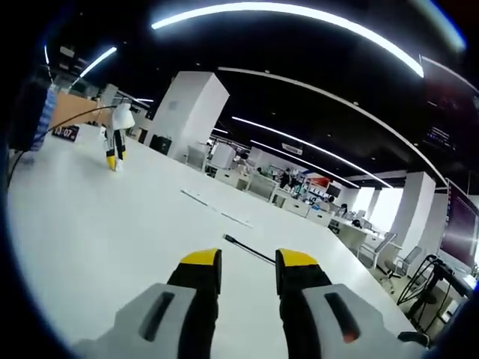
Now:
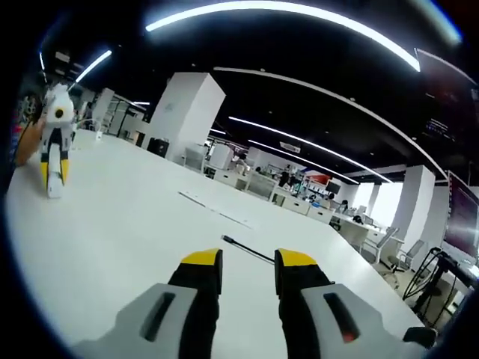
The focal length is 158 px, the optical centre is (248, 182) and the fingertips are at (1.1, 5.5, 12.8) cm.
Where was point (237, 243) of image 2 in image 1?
[238, 243]
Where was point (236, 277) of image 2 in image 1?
[236, 276]
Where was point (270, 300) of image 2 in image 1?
[270, 300]
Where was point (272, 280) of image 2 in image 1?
[272, 280]
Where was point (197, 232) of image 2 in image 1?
[200, 231]
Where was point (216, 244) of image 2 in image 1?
[216, 243]
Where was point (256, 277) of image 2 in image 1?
[256, 277]
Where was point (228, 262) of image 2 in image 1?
[228, 262]
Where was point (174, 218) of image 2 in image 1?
[176, 217]
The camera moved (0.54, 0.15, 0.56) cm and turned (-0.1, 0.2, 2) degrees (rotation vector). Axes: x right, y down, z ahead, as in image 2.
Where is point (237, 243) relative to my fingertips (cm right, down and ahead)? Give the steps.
Match in image 1: (238, 243)
Lens distortion: small
With the camera's turn undone = (238, 243) rotated by (0.1, -0.2, -2) degrees = (240, 243)
Parallax in x = 240 − 237 = 3 px, too small to triangulate
Estimated depth ≈ 32.7 cm
Right of the camera ≈ -2.4 cm
Down from the camera ≈ 13.5 cm
From the fingertips = (right, down, depth) − fingertips = (-2.4, 13.5, 32.7) − (1.1, 5.5, 12.8) = (-3.5, 8.0, 19.9) cm
Between the fingers? no
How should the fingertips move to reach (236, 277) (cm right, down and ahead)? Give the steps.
Match in image 1: (236, 276)
Lens distortion: too large to triangulate
Estimated depth ≈ 21.3 cm
Right of the camera ≈ -1.9 cm
Down from the camera ≈ 14.8 cm
From the fingertips = (right, down, depth) − fingertips = (-1.9, 14.8, 21.3) − (1.1, 5.5, 12.8) = (-3.0, 9.3, 8.5) cm
Between the fingers? no
